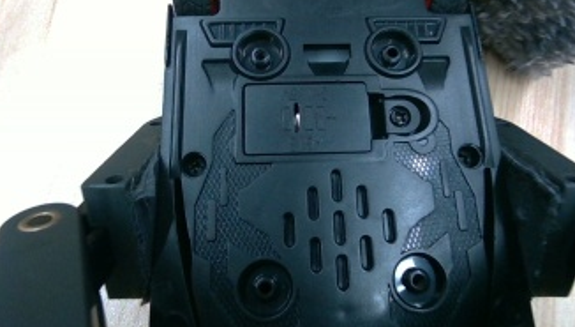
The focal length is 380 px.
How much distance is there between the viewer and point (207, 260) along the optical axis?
70 mm

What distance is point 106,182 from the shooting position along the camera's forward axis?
66mm

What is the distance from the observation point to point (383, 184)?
0.237ft

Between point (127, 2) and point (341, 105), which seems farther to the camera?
point (127, 2)

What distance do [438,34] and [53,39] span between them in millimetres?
111

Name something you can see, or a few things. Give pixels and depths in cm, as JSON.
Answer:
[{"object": "black toy car", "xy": [327, 191], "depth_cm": 7.2}]

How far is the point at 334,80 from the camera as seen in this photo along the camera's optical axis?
2.99 inches

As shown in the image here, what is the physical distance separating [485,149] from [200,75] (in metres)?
0.059

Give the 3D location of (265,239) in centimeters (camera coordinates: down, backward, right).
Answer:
(1.4, -7.0, -0.4)

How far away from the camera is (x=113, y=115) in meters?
0.111

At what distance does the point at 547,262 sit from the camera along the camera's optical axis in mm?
66

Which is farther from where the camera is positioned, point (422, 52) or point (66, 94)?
point (66, 94)

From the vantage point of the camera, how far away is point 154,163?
73 mm

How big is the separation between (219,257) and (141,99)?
0.063 metres

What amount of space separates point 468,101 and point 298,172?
3.8cm

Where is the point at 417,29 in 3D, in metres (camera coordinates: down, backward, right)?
(-0.028, -0.079, 0.027)

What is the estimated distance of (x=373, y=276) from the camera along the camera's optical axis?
0.069 metres
